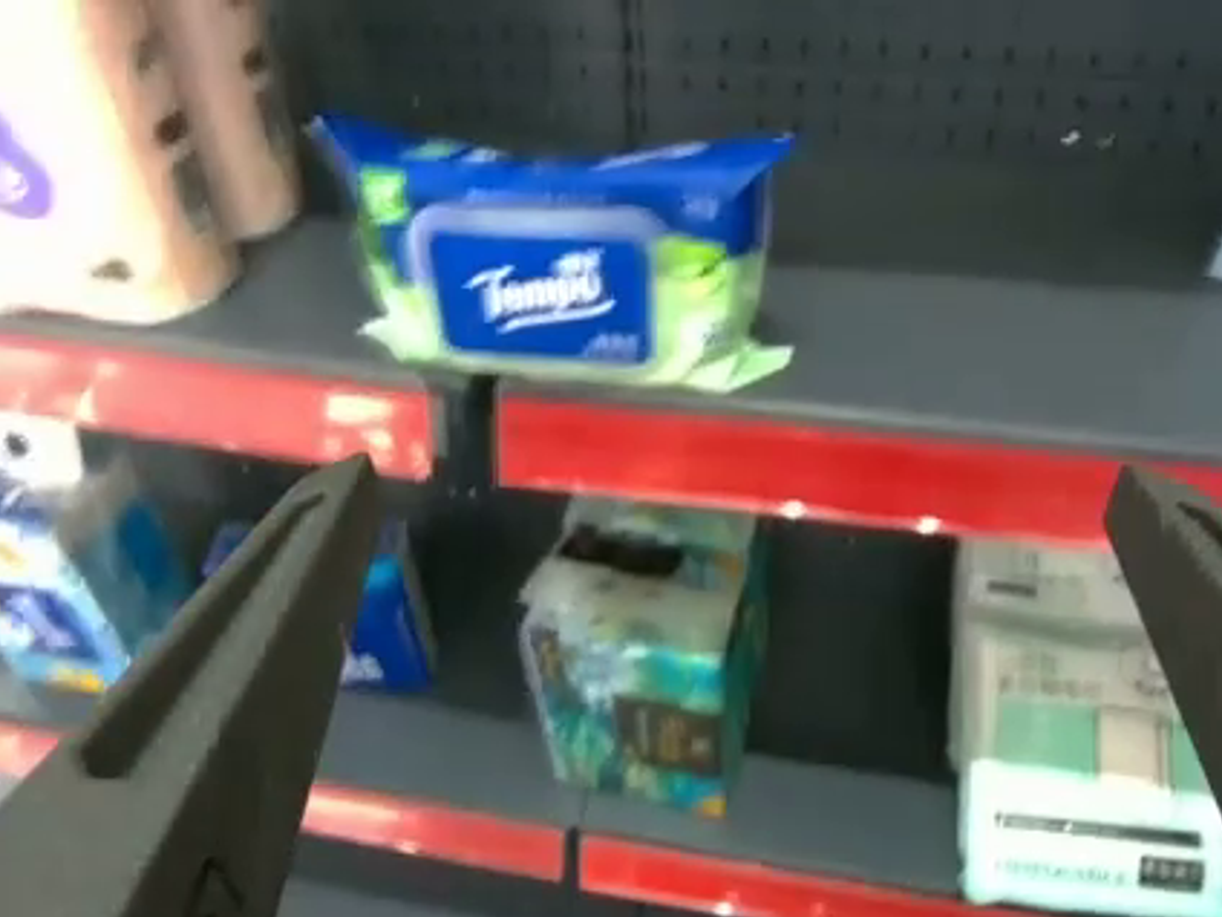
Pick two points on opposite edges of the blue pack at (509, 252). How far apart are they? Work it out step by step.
True size ≈ 17.3 cm
Opposite edges: (362, 246), (762, 264)
Size in the image = √((762 − 362)² + (264 − 246)²) = 400 px
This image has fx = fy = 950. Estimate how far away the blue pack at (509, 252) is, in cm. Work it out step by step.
Depth = focal length × true size / size in the image = 950 × 17.3 / 400 = 41.1 cm
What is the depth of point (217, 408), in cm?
45.9
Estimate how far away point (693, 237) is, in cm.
37.7
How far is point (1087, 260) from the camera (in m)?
0.50
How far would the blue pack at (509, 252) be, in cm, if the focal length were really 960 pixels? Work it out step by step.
Depth = focal length × true size / size in the image = 960 × 17.3 / 400 = 41.5 cm
